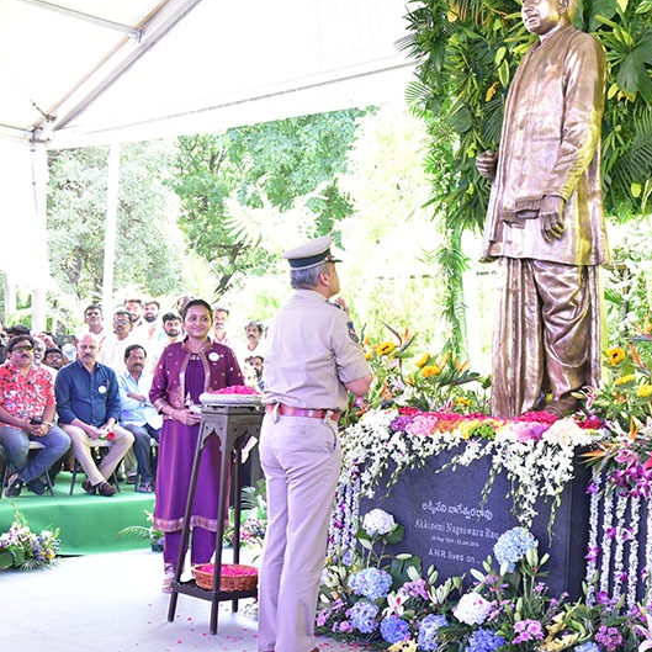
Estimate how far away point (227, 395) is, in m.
5.482
